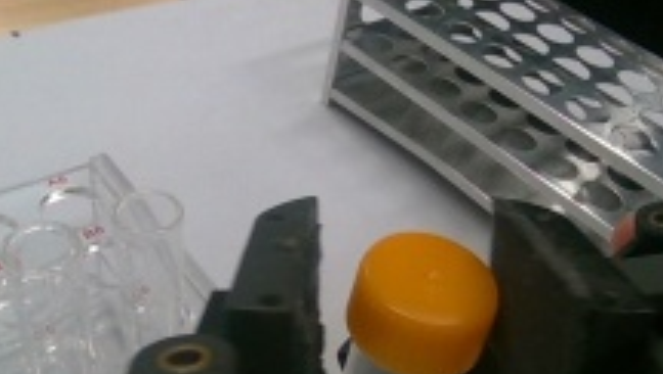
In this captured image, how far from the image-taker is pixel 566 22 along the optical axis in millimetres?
349

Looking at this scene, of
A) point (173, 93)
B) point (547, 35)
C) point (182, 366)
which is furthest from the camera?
point (173, 93)

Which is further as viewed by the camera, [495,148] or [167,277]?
[495,148]

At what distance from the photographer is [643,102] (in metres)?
0.295

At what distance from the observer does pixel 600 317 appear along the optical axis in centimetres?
7.0

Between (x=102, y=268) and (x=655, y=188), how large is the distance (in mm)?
203

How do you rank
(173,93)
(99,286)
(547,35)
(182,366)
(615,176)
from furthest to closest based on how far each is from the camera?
(173,93) → (547,35) → (615,176) → (99,286) → (182,366)

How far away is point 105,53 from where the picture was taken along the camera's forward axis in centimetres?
37.9

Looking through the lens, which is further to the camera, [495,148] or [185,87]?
[185,87]

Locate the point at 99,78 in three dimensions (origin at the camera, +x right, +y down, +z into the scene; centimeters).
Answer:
(-12.3, -5.7, 36.1)

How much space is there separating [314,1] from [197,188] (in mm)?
216

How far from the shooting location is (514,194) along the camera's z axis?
314mm

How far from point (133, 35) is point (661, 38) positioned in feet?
2.853

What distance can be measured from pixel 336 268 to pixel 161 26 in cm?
21.0

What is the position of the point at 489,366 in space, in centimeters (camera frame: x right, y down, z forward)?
(2.7, 3.1, 11.2)

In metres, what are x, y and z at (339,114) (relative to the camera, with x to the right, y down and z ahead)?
(0.004, -0.039, 0.376)

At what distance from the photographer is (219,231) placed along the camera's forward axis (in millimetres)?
292

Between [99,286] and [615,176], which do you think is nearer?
[99,286]

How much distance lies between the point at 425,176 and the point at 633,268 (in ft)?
0.725

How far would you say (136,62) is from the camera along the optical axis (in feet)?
1.238

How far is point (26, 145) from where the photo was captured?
0.311 m

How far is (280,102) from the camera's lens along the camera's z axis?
375mm
